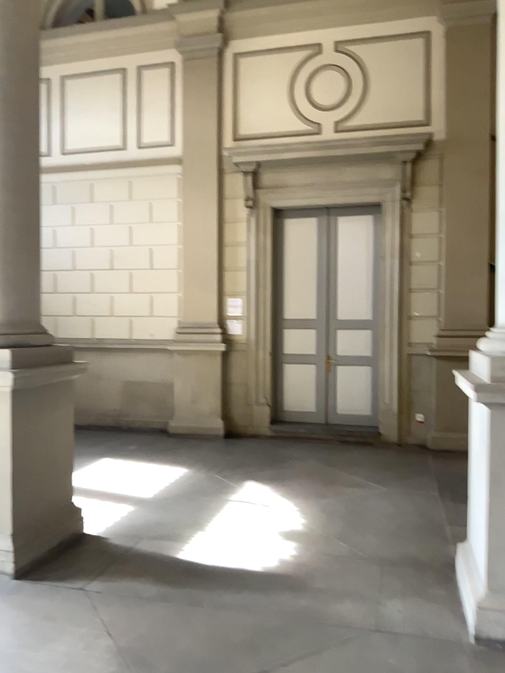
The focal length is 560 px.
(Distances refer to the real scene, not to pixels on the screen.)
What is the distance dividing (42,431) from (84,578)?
3.32 feet

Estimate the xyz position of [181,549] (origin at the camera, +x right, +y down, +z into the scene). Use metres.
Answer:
(-0.50, 1.57, 4.00)

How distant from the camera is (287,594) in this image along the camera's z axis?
11.0 feet

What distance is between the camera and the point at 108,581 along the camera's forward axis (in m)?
3.51

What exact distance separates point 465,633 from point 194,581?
1582 millimetres

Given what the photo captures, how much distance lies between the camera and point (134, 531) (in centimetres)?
432

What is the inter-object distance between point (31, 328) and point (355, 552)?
9.08ft

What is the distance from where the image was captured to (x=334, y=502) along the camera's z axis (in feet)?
16.2

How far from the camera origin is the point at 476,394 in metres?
2.89

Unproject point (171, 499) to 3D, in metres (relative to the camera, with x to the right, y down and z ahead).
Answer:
(-0.71, 1.51, 4.98)

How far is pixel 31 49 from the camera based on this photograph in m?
3.91

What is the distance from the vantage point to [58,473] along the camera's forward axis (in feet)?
13.5

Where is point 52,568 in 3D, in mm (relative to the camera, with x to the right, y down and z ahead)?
(-1307, 1570, 3688)

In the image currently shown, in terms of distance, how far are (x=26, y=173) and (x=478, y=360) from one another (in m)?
3.15

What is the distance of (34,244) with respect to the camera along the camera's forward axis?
392cm

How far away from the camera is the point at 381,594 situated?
3.36 meters

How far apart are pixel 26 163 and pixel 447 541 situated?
404 cm
